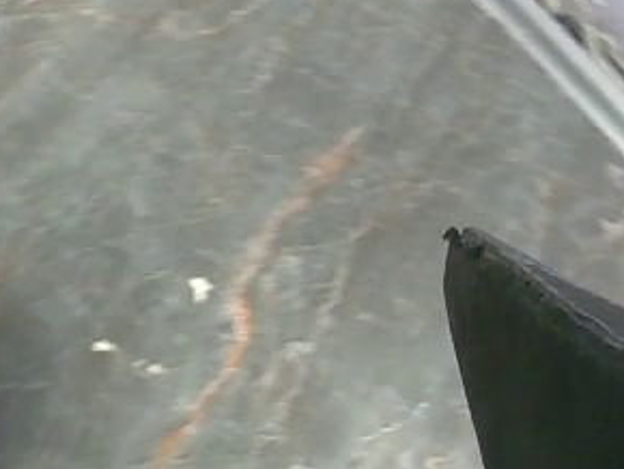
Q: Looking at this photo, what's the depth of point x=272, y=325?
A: 0.356 m
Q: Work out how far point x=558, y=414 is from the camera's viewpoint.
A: 0.109 m
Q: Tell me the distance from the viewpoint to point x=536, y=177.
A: 0.377 m
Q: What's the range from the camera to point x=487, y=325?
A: 0.134 m
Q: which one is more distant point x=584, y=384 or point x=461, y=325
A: point x=461, y=325
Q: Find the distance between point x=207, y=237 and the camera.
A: 0.363 m
